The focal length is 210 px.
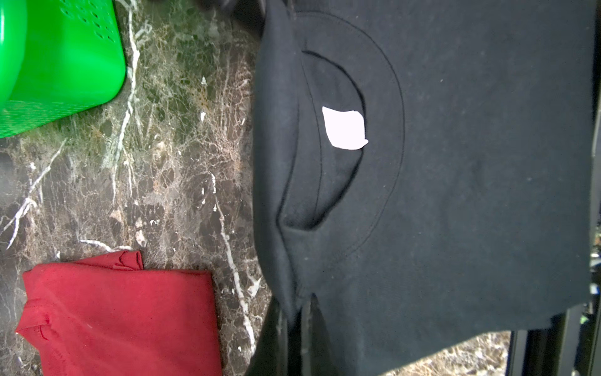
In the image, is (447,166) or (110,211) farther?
(110,211)

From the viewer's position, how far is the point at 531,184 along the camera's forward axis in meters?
0.138

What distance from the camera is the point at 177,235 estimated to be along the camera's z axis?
0.692ft

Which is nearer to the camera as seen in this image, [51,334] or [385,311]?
[385,311]

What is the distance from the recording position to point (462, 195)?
14.4cm

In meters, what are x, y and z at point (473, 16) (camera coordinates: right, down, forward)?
(0.115, -0.101, 0.136)

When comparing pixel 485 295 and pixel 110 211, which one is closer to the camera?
pixel 485 295

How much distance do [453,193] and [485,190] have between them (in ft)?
0.067

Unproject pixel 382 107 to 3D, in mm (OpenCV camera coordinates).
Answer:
(61, -50, 150)

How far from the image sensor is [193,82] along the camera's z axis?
0.193m

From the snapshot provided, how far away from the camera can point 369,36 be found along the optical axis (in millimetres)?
148

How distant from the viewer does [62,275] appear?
23.0 centimetres

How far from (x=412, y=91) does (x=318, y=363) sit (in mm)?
157

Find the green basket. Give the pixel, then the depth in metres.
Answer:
[64, 58], 0.159 metres

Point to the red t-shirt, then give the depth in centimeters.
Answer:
[124, 318], 21.9 centimeters

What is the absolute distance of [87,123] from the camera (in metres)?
0.223

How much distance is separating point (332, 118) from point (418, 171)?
0.232ft

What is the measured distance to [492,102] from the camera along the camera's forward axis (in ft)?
0.455

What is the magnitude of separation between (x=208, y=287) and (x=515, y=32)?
0.968ft
